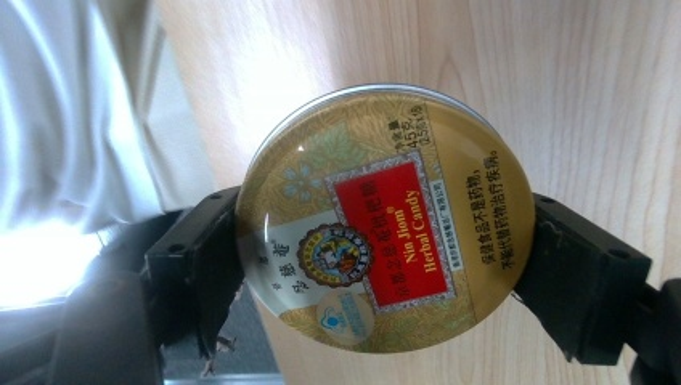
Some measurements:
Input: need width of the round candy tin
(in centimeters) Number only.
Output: 6.6
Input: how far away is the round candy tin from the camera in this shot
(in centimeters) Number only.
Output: 7.5
